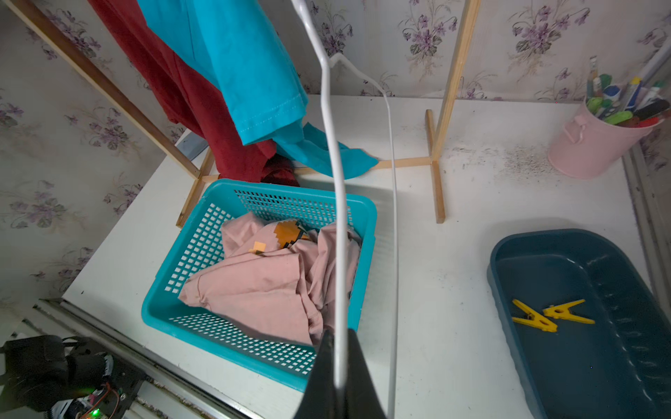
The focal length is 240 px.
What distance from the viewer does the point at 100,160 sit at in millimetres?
644

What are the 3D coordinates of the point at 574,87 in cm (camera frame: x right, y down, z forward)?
(52.9, -25.2, 52.5)

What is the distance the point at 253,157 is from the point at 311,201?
121 mm

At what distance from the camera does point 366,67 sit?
637mm

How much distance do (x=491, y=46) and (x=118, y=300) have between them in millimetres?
980

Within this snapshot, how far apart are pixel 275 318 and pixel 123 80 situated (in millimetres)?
773

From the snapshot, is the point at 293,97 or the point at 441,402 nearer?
the point at 293,97

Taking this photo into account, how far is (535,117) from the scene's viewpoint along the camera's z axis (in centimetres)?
51.4

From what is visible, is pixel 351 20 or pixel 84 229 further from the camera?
pixel 84 229

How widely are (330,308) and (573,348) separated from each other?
1.126ft

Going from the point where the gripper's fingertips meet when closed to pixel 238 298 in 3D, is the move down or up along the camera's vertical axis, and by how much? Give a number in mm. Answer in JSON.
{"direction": "down", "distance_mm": 82}

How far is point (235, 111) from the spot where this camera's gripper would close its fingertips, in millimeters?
193

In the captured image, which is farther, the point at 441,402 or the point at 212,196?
the point at 212,196

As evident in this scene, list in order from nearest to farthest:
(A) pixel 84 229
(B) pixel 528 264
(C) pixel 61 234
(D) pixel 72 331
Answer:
1. (B) pixel 528 264
2. (D) pixel 72 331
3. (C) pixel 61 234
4. (A) pixel 84 229

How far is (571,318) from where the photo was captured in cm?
33.4

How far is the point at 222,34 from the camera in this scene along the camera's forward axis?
0.18m

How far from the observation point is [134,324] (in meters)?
0.49

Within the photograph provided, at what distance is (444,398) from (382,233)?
250mm

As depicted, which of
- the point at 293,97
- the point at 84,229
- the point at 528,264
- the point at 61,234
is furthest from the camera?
the point at 84,229

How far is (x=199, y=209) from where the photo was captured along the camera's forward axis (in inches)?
17.81

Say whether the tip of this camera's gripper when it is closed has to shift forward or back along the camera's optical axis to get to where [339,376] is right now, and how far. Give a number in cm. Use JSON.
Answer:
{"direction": "back", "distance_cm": 2.5}

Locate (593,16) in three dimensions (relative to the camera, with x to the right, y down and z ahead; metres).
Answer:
(0.470, -0.330, 0.431)

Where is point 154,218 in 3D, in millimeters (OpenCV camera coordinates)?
(-481, 25, 614)

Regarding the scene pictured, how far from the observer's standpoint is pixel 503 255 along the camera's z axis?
38.0 centimetres

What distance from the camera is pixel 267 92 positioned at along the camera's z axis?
0.20 meters

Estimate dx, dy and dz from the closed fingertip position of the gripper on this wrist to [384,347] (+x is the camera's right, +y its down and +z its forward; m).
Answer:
(0.073, 0.156, 0.278)

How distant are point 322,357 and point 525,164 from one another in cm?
55.6
